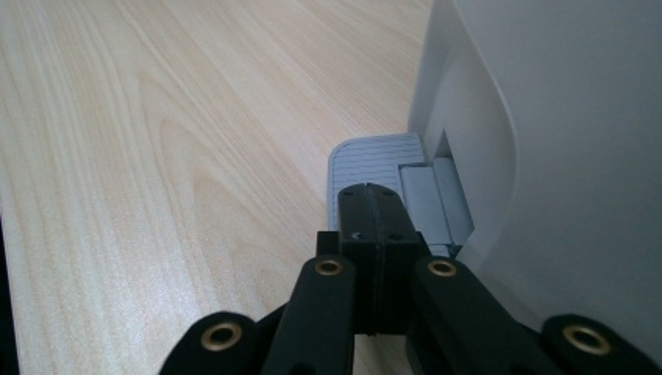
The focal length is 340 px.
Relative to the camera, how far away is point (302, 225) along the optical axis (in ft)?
0.422

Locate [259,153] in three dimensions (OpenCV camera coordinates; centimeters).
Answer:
(-3.1, -1.5, 15.1)

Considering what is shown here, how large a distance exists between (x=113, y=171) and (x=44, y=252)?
39mm

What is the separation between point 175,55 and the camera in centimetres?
19.5

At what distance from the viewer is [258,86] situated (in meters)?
0.180

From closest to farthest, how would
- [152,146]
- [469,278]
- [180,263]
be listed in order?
[469,278] → [180,263] → [152,146]

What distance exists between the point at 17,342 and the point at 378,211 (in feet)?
0.373

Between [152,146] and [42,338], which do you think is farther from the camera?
[152,146]

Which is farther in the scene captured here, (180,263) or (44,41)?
(44,41)

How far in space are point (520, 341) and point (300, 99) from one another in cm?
14.8

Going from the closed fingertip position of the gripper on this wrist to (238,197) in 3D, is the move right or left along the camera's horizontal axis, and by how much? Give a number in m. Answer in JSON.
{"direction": "left", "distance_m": 0.046}

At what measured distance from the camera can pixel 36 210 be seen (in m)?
0.129

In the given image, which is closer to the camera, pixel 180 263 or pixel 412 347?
pixel 412 347

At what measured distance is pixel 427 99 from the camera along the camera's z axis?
125 mm

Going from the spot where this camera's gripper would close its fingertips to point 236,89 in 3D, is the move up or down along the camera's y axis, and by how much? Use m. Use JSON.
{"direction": "up", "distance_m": 0.060}

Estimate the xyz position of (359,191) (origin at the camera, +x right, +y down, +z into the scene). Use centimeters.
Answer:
(0.9, 0.1, 9.7)

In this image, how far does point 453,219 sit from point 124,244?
0.113m

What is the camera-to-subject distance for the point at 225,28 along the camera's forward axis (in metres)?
0.215

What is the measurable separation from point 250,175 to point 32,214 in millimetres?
83

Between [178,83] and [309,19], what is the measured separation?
0.327ft

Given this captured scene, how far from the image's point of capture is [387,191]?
9.6 cm

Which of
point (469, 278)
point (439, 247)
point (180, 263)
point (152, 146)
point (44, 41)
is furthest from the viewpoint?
point (44, 41)

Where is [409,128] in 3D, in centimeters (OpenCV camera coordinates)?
(3.4, -2.5, 14.3)

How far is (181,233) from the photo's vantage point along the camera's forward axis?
125mm

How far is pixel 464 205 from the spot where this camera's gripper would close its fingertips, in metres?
0.034

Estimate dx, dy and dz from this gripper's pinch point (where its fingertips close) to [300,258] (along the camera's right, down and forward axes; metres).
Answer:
(-0.019, 0.017, 0.008)

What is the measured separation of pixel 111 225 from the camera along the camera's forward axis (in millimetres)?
126
